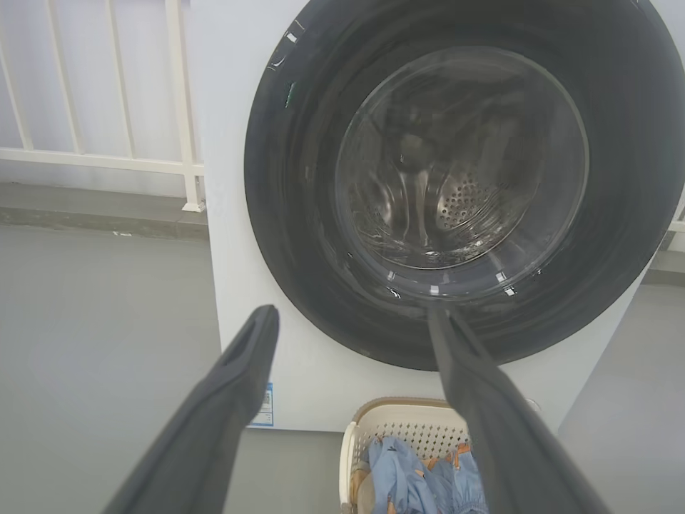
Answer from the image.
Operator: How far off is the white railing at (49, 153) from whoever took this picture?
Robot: About 4.3 feet.
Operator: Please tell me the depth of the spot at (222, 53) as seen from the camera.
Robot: About 1.2 feet.
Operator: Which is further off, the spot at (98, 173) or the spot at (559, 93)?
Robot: The spot at (98, 173).
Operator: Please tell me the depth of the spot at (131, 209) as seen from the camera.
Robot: About 4.4 feet.
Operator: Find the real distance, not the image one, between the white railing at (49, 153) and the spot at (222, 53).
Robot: About 4.4 feet.
